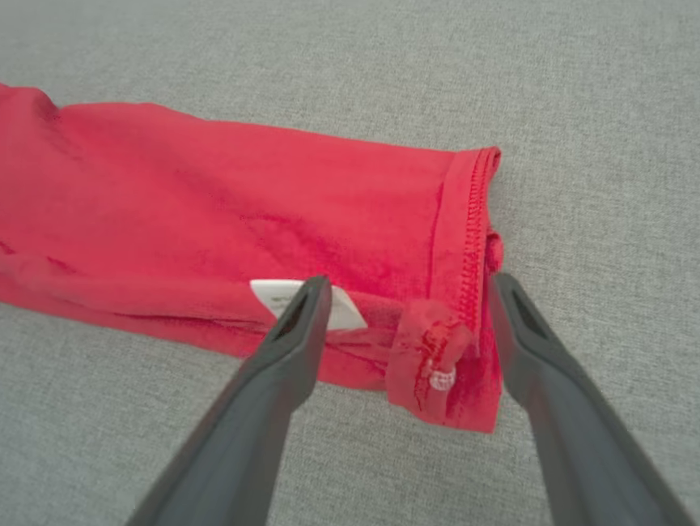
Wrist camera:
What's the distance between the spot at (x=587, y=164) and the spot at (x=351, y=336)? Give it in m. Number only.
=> 0.142
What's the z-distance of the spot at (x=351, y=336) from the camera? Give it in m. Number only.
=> 0.152
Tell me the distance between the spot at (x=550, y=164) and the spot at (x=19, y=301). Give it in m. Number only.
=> 0.279
